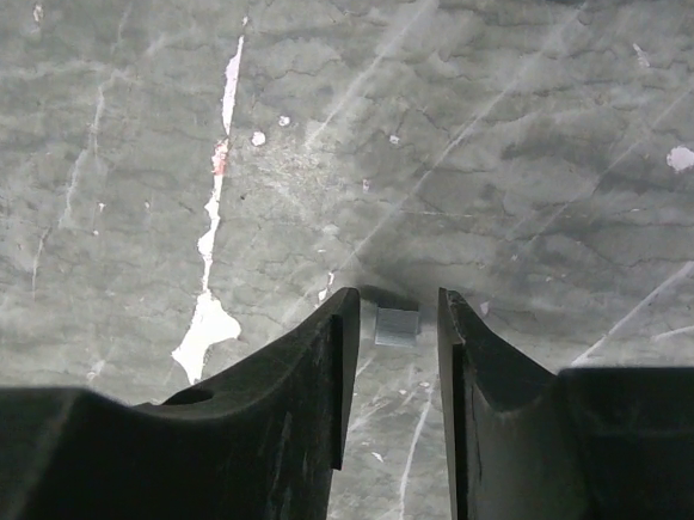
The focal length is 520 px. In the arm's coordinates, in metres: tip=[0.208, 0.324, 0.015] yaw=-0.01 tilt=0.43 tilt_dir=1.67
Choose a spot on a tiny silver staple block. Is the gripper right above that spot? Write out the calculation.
Tiny silver staple block: at (395, 325)
Spot straight below the gripper: (400, 288)
Gap right in the picture: about -0.002 m
Gap up in the picture: about -0.013 m
Picture right, in the arm's axes = (cos(yaw), sin(yaw)) = (cos(-0.01), sin(-0.01)) = (1.000, -0.010)
Picture up, in the arm's axes = (-sin(yaw), cos(yaw)) = (0.010, 1.000)
Move = gap right * picture right + gap up * picture up = -0.002 * (1.000, -0.010) + (-0.013) * (0.010, 1.000) = (-0.002, -0.013) m
Target = tip + move = (0.208, 0.324) + (-0.002, -0.013) = (0.206, 0.311) m
Length of the move = sqrt((-0.002)^2 + (-0.013)^2) = 0.013 m
Lined up (within 0.02 m)? 0.013 < 0.02, so yes
